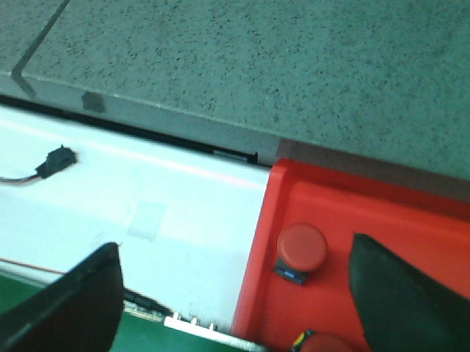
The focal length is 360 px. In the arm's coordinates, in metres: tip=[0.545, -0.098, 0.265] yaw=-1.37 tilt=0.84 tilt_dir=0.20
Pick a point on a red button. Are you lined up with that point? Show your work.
Red button: at (302, 246)
Spot straight below the gripper: (241, 321)
Offset right in the picture: about 0.049 m
Offset up in the picture: about 0.049 m
Picture right, in the arm's axes = (cos(yaw), sin(yaw)) = (cos(-1.37), sin(-1.37)) = (0.199, -0.980)
Picture up, in the arm's axes = (-sin(yaw), cos(yaw)) = (0.980, 0.199)
Move = offset right * picture right + offset up * picture up = 0.049 * (0.199, -0.980) + 0.049 * (0.980, 0.199) = (0.058, -0.038) m
Target = tip + move = (0.545, -0.098) + (0.058, -0.038) = (0.603, -0.136) m
Distance to move = sqrt(0.058^2 + (-0.038)^2) = 0.069 m
Lined up (within 0.02 m)? 0.069 >= 0.02, so no
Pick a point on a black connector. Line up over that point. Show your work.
Black connector: at (61, 158)
Spot straight below the gripper: (241, 321)
Offset right in the picture: about -0.189 m
Offset up in the picture: about 0.167 m
Picture right, in the arm's axes = (cos(yaw), sin(yaw)) = (cos(-1.37), sin(-1.37)) = (0.199, -0.980)
Picture up, in the arm's axes = (-sin(yaw), cos(yaw)) = (0.980, 0.199)
Move = offset right * picture right + offset up * picture up = -0.189 * (0.199, -0.980) + 0.167 * (0.980, 0.199) = (0.126, 0.218) m
Target = tip + move = (0.545, -0.098) + (0.126, 0.218) = (0.671, 0.120) m
Distance to move = sqrt(0.126^2 + 0.218^2) = 0.252 m
Lined up before moving (within 0.02 m)? 0.252 >= 0.02, so no
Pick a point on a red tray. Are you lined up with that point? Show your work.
Red tray: at (423, 226)
Spot straight below the gripper: (241, 321)
Offset right in the picture: about 0.181 m
Offset up in the picture: about 0.086 m
Picture right, in the arm's axes = (cos(yaw), sin(yaw)) = (cos(-1.37), sin(-1.37)) = (0.199, -0.980)
Picture up, in the arm's axes = (-sin(yaw), cos(yaw)) = (0.980, 0.199)
Move = offset right * picture right + offset up * picture up = 0.181 * (0.199, -0.980) + 0.086 * (0.980, 0.199) = (0.120, -0.160) m
Target = tip + move = (0.545, -0.098) + (0.120, -0.160) = (0.665, -0.258) m
Distance to move = sqrt(0.120^2 + (-0.160)^2) = 0.200 m
Lined up (within 0.02 m)? 0.200 >= 0.02, so no
